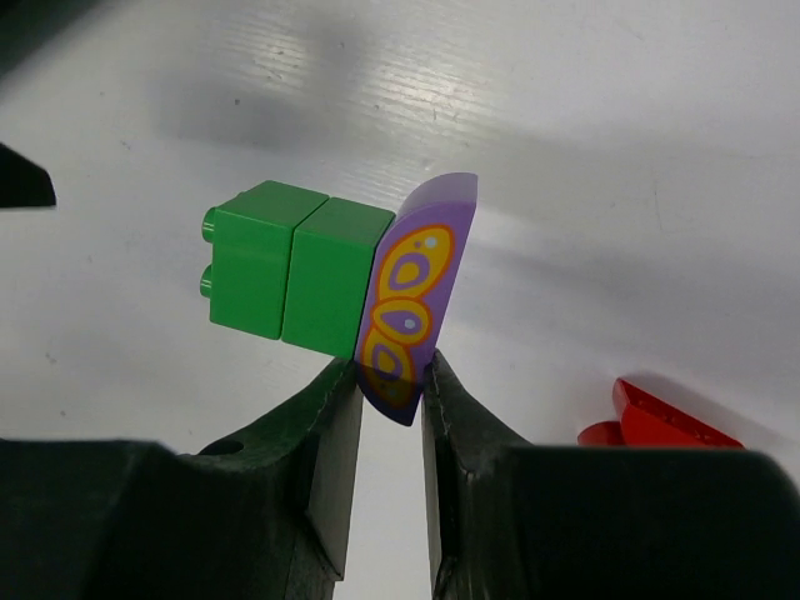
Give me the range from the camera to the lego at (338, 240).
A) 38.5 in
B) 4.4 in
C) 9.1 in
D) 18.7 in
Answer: B) 4.4 in
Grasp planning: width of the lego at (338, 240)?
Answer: 0.7 in
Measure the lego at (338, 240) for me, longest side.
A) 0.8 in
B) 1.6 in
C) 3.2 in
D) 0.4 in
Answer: B) 1.6 in
